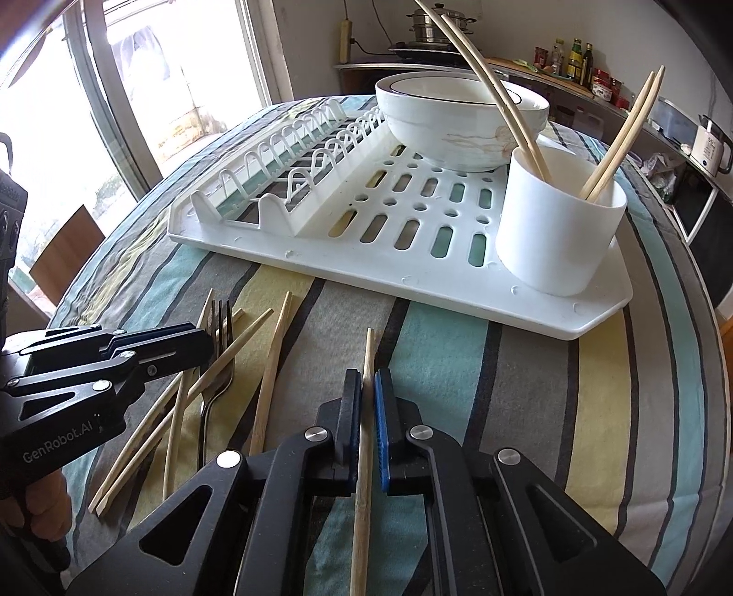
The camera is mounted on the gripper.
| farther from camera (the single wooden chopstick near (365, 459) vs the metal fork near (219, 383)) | metal fork |
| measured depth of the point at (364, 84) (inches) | 43 |
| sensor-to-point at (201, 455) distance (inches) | 4 |
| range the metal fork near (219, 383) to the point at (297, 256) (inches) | 3 |
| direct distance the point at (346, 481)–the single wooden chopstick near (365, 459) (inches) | 2 |
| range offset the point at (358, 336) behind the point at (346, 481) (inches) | 3 |
